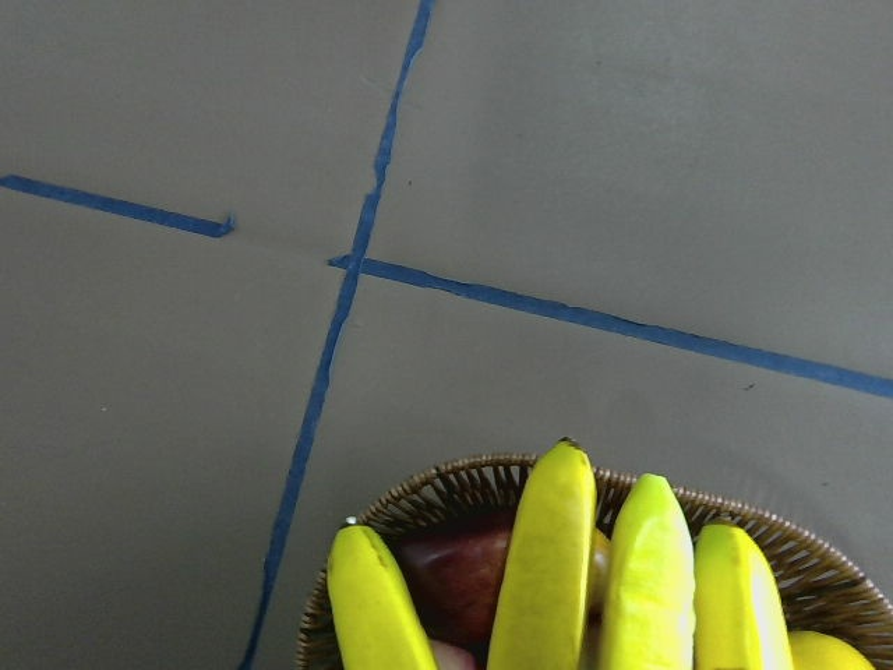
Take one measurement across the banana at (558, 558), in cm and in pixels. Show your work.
Actual span ≈ 3.5 cm
Edge pixels: (507, 551), (588, 563)
Apparent span = √((588 − 507)² + (563 − 551)²) = 82 px
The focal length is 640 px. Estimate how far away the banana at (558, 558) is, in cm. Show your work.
Distance = focal length × actual span ÷ apparent span = 640 × 3.5 ÷ 82 = 27.3 cm
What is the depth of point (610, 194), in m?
0.387
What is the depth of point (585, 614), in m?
0.273
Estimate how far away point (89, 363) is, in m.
0.423
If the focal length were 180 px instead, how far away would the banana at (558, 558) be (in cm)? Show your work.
Distance = focal length × actual span ÷ apparent span = 180 × 3.5 ÷ 82 = 7.7 cm
